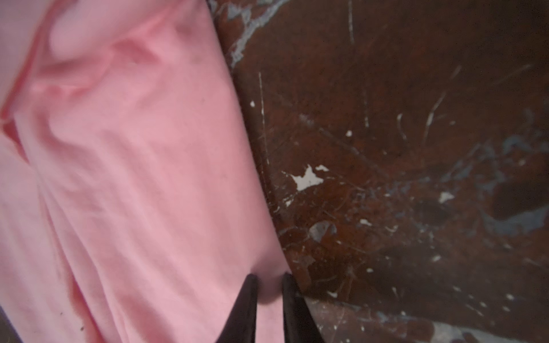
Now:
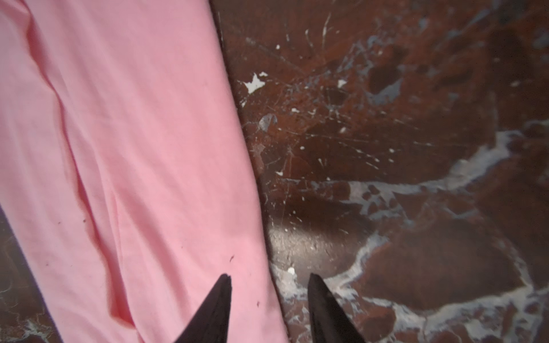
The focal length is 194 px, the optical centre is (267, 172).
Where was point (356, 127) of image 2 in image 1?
[459, 258]
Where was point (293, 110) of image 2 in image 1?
[363, 221]
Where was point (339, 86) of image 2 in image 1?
[441, 200]
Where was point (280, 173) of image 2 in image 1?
[334, 294]
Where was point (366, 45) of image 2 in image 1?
[499, 149]
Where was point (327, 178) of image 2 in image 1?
[401, 312]
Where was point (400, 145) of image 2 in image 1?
[526, 293]
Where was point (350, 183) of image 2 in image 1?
[435, 325]
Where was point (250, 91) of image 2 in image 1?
[300, 188]
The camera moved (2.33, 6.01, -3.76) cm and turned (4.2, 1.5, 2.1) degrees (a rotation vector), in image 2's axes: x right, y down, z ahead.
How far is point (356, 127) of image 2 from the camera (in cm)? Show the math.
In image 1: (459, 258)
Lens distortion: small, but non-square pixels can throw off triangulation
Depth by eye ≈ 11.4 cm
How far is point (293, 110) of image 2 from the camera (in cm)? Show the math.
In image 1: (363, 221)
Lens distortion: small
With the camera's turn undone = (363, 221) rotated by (-4.2, -1.5, -2.1) degrees = (361, 232)
Disparity in y = 232 - 110 = 122 px
Pixels from centre = 232 - 172 = 60 px
Depth = (focal length · move down - pixels from centre · move ahead) / disparity = (194 · 6.01 - 60 · (-3.76)) / 122 = (1165.94 - (-225.6)) / 122 = 1391.54 / 122 = 11.4 cm
